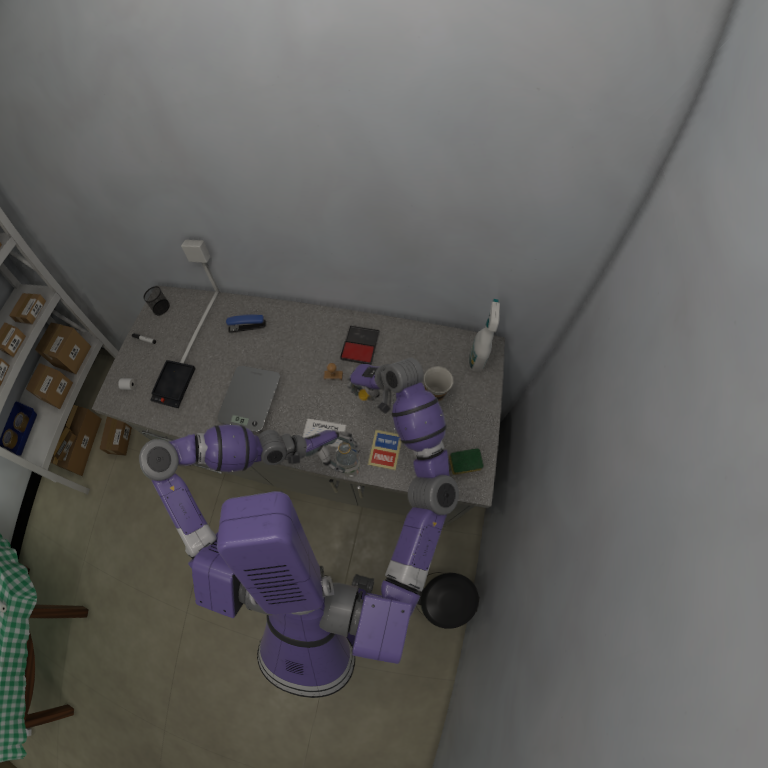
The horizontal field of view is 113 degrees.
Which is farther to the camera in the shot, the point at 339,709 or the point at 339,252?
the point at 339,709

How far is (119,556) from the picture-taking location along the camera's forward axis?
1.777 m

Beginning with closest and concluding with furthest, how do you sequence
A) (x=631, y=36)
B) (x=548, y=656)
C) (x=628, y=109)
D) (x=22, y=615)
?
(x=631, y=36)
(x=628, y=109)
(x=548, y=656)
(x=22, y=615)

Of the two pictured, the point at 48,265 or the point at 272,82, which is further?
the point at 48,265

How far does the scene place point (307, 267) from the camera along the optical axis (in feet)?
4.164

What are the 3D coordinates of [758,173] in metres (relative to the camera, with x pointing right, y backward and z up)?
(0.595, -0.348, 0.334)

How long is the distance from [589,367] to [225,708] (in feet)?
7.543

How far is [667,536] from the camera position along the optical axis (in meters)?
0.524

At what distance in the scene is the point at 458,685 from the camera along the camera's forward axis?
4.810 ft

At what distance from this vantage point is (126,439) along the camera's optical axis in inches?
81.88

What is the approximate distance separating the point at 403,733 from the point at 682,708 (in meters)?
1.728

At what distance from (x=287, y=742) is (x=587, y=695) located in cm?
170.8

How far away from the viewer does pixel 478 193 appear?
886 mm

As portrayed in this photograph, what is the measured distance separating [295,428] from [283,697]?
1.496 m

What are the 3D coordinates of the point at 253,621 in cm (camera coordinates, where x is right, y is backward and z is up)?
(-67.3, -168.1, -122.5)

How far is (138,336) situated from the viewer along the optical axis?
4.464 feet

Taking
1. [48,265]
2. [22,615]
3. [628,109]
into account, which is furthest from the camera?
[48,265]

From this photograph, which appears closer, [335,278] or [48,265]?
[335,278]

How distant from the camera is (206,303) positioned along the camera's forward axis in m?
1.453

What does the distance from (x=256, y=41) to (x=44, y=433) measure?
221.2cm

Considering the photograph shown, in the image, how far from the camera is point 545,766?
54.8cm

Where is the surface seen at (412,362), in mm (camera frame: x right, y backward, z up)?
(64, -880, 49)

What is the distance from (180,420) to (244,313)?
0.477 metres
